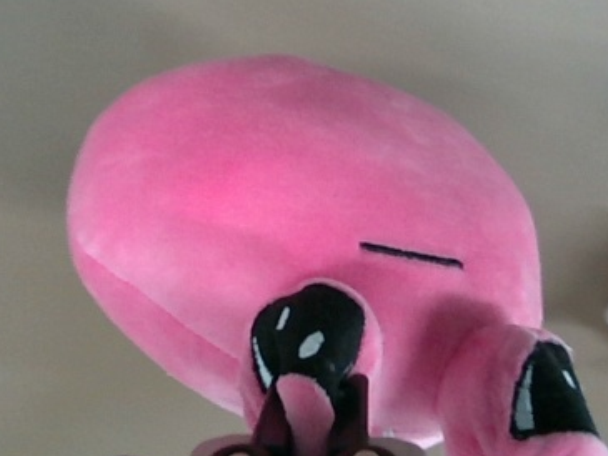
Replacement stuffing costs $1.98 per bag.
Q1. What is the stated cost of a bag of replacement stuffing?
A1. $1.98 per bag

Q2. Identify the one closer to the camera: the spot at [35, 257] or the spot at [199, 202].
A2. the spot at [199, 202]

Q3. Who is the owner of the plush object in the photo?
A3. The photo does not show who owns it.

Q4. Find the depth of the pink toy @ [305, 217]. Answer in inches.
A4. 7.4in

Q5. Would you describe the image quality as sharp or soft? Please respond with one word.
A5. Soft

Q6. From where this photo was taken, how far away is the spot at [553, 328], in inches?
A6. 23.6in

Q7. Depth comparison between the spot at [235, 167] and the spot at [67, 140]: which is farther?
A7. the spot at [67, 140]

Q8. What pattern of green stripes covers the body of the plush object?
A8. No green stripes; it is plain pink.

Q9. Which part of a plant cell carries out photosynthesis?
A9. Photosynthesis takes place in the chloroplasts.

